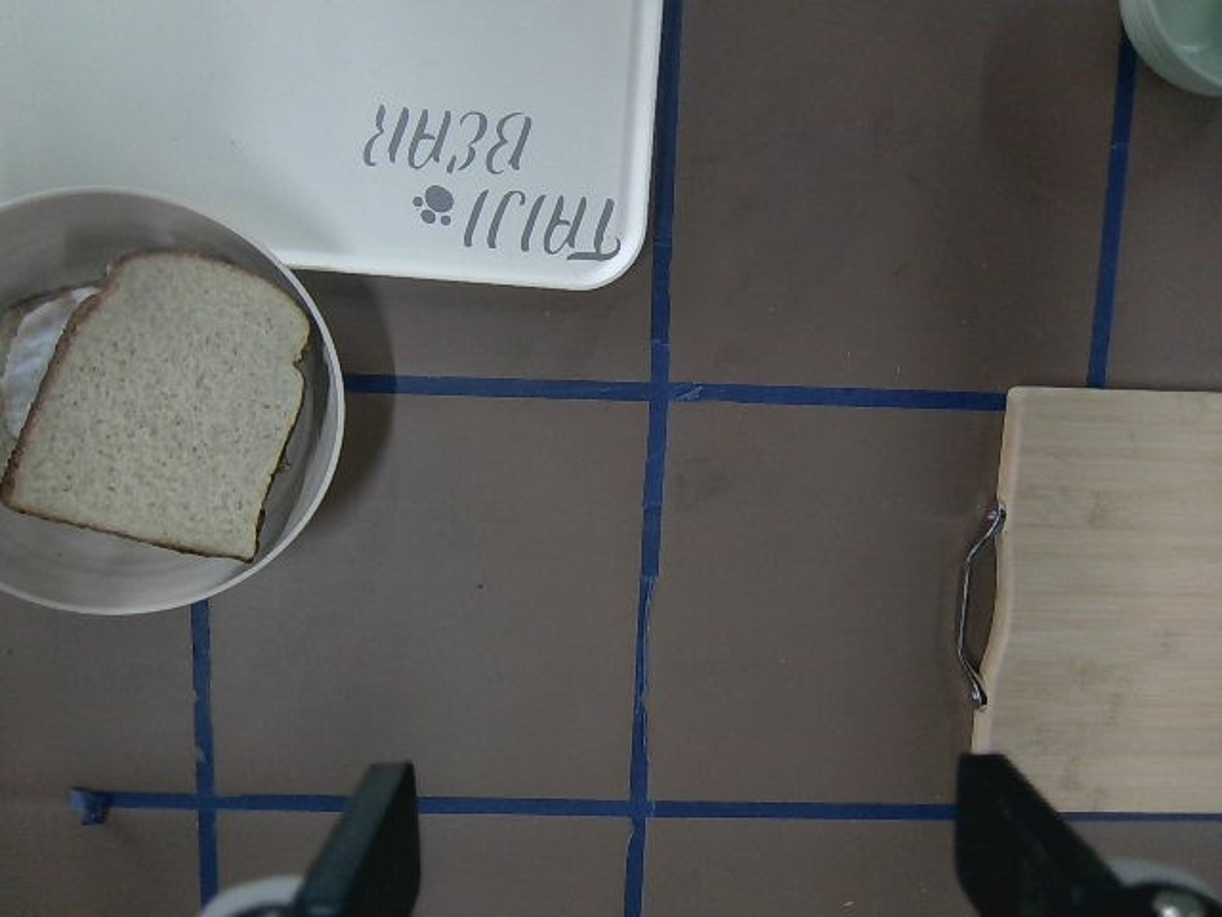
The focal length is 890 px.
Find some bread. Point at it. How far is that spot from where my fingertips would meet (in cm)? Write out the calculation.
Where the fingertips would meet: pixel (680, 778), depth: about 16.0 cm
Bread: pixel (163, 415), depth: about 42.7 cm
Forward = object depth - fingertip depth = 42.7 - 16.0 = 26.7 cm
Right of the fingertips: about -22.9 cm
Down from the fingertips: about -7.8 cm
Distance = sqrt(forward^2 + right^2 + down^2) = sqrt(26.7^2 + (-22.9)^2 + (-7.8)^2) = 36.0 cm
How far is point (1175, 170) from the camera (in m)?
0.464
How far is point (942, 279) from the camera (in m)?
0.469
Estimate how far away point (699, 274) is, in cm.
46.6
